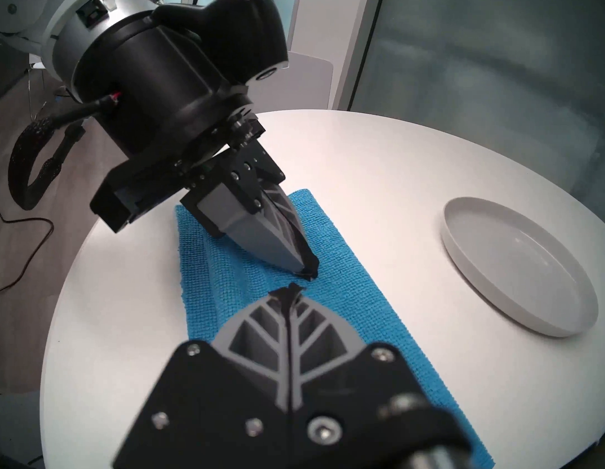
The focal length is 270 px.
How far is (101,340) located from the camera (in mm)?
123

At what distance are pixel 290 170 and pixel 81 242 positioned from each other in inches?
48.47

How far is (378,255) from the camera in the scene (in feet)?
0.736

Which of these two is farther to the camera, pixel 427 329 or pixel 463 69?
pixel 463 69

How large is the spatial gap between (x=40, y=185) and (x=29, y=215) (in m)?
1.521

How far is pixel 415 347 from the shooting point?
15.0 cm

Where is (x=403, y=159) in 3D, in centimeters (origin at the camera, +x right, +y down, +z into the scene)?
(15.9, -11.5, 41.4)

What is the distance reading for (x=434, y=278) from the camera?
21.7cm

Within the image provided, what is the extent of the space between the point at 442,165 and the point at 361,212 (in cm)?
25.7

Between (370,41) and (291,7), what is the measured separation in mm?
671

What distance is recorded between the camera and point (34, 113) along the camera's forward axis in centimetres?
184.9

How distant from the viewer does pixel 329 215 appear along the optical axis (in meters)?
0.255

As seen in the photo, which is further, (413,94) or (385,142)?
(413,94)

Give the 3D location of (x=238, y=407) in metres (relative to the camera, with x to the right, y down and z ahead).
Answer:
(-0.014, 0.038, 0.056)

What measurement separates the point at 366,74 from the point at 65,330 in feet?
4.189

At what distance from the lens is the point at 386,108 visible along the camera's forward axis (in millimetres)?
1066

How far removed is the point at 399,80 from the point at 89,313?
117.0 centimetres

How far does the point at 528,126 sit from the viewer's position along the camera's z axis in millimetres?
680

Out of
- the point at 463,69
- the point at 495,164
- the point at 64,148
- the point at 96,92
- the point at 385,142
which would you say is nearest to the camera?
the point at 96,92

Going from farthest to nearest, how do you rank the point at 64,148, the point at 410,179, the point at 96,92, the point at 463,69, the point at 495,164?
the point at 463,69 → the point at 495,164 → the point at 410,179 → the point at 64,148 → the point at 96,92

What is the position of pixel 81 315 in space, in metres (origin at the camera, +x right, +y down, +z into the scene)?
(-0.121, 0.045, 0.129)

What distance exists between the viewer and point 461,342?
174mm
